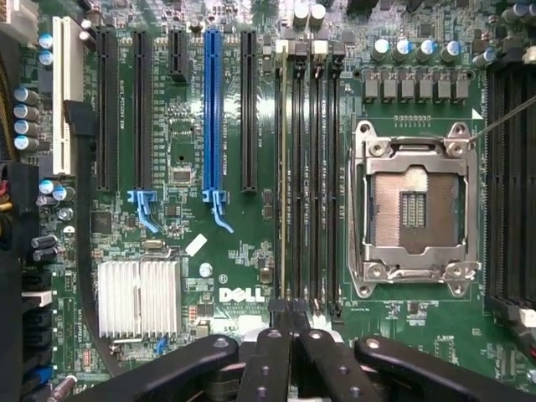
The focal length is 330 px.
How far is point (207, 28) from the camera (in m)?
0.193
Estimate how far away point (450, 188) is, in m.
0.191
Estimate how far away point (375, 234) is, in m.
0.191
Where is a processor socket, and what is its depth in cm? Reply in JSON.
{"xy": [415, 209], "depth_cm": 19.2}
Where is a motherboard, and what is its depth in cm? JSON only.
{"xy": [184, 126], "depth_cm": 19.3}
